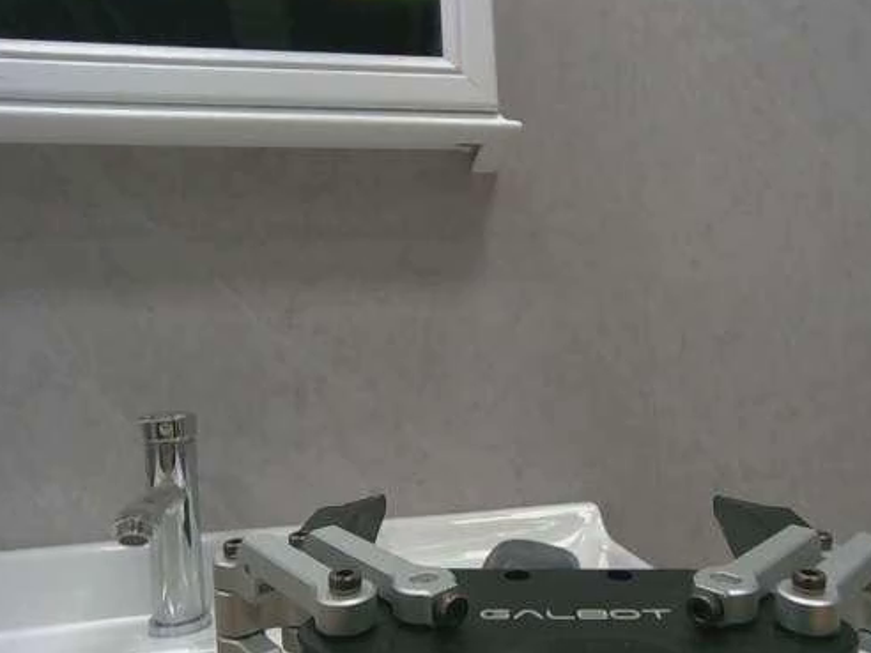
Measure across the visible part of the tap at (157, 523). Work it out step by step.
True span ~ 19.1 cm
Edge pixels: (150, 415), (166, 636)
Apparent span = sqrt((166 - 150)**2 + (636 - 415)**2) = 222 px
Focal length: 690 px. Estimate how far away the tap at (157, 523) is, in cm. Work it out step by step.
Depth = focal length * true span / apparent span = 690 * 19.1 / 222 = 59.4 cm
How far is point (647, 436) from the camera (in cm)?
77.0
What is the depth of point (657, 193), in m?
0.786
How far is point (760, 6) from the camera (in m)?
0.826
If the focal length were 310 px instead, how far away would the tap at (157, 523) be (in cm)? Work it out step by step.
Depth = focal length * true span / apparent span = 310 * 19.1 / 222 = 26.7 cm
